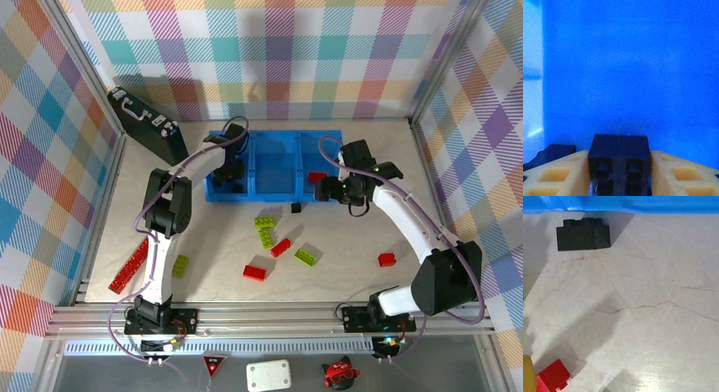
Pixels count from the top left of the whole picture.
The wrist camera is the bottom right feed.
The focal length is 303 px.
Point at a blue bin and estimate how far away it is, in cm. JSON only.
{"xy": [695, 198], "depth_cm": 17.7}
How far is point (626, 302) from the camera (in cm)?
25.3
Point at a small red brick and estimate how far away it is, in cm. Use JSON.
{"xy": [553, 381], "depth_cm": 25.4}
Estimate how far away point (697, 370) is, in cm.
24.1
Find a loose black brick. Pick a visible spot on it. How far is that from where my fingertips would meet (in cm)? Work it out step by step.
Where the fingertips would meet: at (650, 370), depth ≈ 9.3 cm
Loose black brick: at (583, 235), depth ≈ 22.5 cm
Forward = object depth - fingertip depth = 22.5 - 9.3 = 13.2 cm
Right of the fingertips ≈ -4.8 cm
Down from the fingertips ≈ -5.1 cm
Straight-line distance = √(forward² + right² + down²) = √(13.2² + (-4.8)² + (-5.1)²) = 14.9 cm
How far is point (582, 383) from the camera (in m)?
0.271
